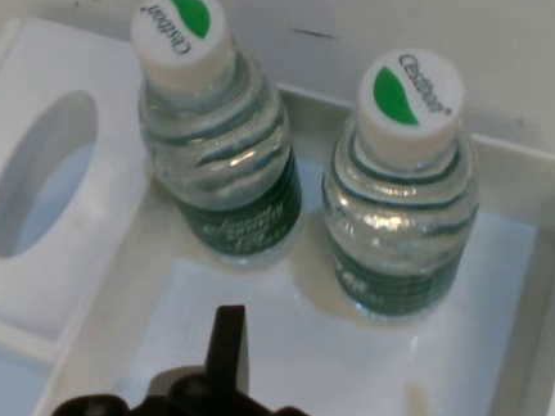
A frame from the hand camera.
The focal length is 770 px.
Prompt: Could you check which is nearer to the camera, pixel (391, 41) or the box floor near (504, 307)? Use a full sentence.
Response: Comparing pixel (391, 41) and the box floor near (504, 307), the smaller distance from the camera belongs to the box floor near (504, 307).

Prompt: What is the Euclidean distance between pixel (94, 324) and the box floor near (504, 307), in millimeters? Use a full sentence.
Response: The distance from pixel (94, 324) to the box floor near (504, 307) is 200 millimeters.

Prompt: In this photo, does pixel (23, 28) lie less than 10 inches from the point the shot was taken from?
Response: no

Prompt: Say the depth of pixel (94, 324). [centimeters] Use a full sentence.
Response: Pixel (94, 324) lies at roughly 35.0 centimeters from the camera.

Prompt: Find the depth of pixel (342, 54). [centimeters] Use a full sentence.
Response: The camera sees pixel (342, 54) at a depth of 46.6 centimeters.

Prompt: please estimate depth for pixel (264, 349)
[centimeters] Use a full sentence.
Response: The distance from the camera to pixel (264, 349) is 40.0 centimeters.

